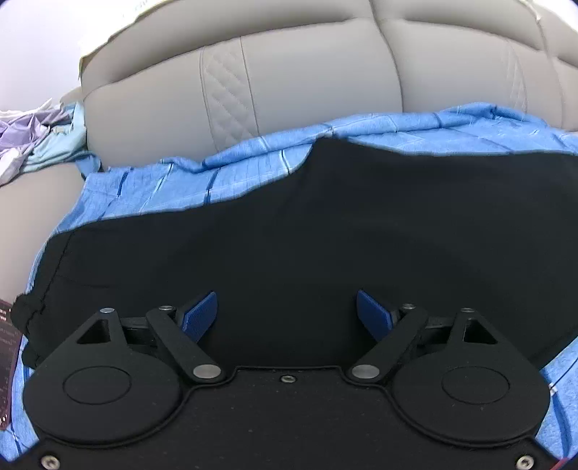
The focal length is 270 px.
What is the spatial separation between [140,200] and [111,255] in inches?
7.39

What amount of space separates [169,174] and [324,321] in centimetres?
40.2

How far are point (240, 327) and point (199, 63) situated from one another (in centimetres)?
46.6

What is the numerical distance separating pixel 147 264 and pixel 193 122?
0.33 m

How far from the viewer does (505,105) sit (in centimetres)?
42.0

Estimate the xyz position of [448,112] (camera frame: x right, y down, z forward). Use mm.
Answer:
(317, -240, 431)

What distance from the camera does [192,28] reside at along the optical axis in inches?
15.36

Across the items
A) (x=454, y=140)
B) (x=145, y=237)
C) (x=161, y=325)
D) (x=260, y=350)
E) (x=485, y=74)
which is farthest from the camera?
(x=485, y=74)

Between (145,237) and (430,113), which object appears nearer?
(145,237)

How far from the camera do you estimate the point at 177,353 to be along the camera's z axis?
0.07m

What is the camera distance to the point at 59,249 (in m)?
0.22

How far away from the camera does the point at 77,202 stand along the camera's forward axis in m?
0.37

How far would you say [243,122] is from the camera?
437mm

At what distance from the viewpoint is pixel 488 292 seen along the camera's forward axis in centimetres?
14.5

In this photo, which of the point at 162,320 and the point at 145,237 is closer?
the point at 162,320

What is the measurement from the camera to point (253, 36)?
0.41m

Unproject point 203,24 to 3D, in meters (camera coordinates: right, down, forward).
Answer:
(-0.166, -0.405, 0.389)

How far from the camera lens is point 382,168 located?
232 mm

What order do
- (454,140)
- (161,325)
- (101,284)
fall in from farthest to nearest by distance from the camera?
(454,140), (101,284), (161,325)

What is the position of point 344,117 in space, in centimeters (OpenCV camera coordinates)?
(9.7, -20.4, 43.8)

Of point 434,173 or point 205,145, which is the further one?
point 205,145

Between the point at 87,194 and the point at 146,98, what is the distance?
21.2 cm

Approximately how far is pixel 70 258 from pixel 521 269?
0.40m
